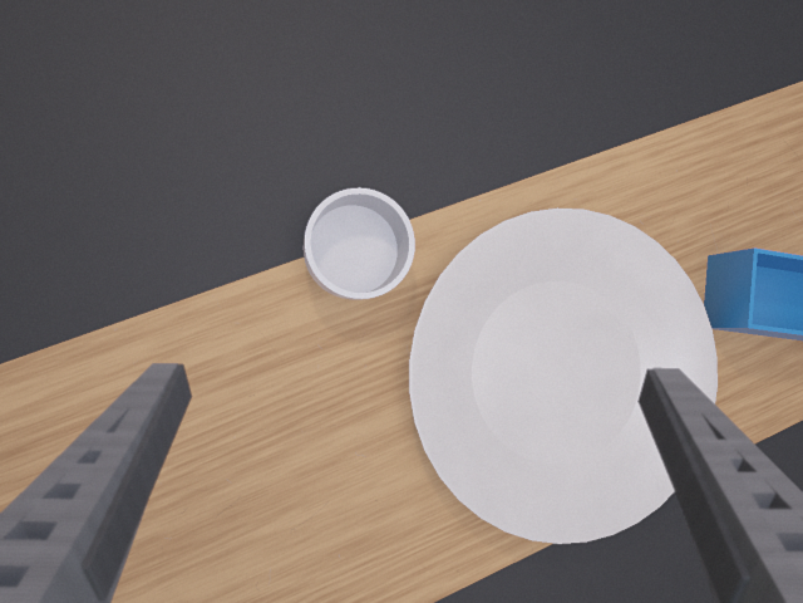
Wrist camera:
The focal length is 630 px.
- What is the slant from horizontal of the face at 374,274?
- Around 0 deg.
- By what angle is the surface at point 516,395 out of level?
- Around 0 deg.
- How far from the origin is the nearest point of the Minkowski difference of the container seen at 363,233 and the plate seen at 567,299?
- Around 2.0 cm.
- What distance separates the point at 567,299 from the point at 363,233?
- Around 14.3 cm.
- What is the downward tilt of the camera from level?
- Around 78 deg.
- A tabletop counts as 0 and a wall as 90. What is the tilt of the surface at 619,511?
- Around 25 deg.
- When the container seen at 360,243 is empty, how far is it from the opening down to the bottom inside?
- Around 3.1 cm.
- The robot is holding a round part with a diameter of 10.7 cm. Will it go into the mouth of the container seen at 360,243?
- No.
